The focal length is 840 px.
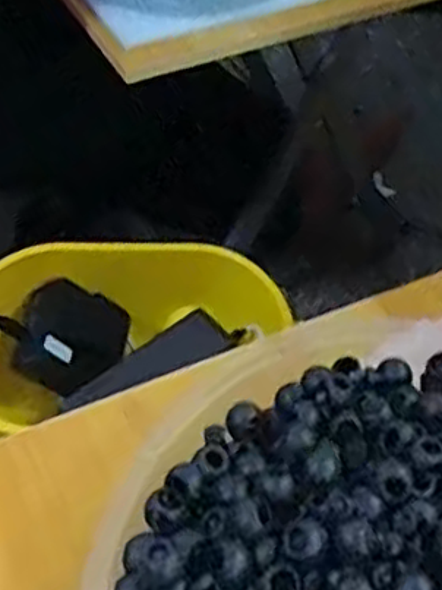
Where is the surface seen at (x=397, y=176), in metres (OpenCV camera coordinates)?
(0.268, -0.179, 1.258)

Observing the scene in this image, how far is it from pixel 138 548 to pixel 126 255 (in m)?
0.376

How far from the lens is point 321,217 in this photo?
119.4 centimetres

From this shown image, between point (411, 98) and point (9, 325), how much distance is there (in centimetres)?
82.2

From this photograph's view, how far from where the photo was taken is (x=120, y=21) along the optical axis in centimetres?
59.7

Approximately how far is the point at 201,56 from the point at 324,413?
1.084 ft

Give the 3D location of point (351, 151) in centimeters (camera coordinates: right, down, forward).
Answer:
(18.6, -20.2, 117.1)

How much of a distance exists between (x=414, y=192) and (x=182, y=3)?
0.768 m

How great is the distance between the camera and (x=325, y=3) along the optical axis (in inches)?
24.61

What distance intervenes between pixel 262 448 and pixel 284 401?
0.028 m

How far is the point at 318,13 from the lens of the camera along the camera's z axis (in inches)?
24.59

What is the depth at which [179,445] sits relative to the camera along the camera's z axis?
1.126 ft

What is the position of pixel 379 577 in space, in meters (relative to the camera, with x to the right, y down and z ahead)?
(0.055, 0.096, 0.306)

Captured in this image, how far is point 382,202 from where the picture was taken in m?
1.252

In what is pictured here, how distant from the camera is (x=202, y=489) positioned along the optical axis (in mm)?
334

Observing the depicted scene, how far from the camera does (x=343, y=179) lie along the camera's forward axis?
3.845ft

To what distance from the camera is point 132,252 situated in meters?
0.667

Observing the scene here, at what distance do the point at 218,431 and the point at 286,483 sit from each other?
0.041 meters
